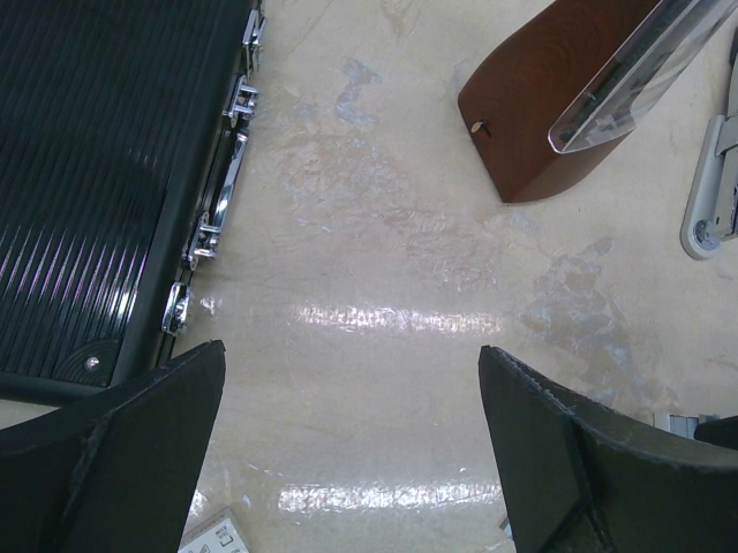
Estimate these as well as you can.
From the camera's viewpoint, the closer of the spot at [173, 411] and the spot at [411, 380] is the spot at [173, 411].
Relative to the camera, the spot at [657, 218] is deeper than the spot at [474, 383] by 7.1cm.
Measured from the camera, the spot at [461, 497] is 30.9cm away.
Relative to the camera, the spot at [294, 126] sits at a depth of 33.2cm.
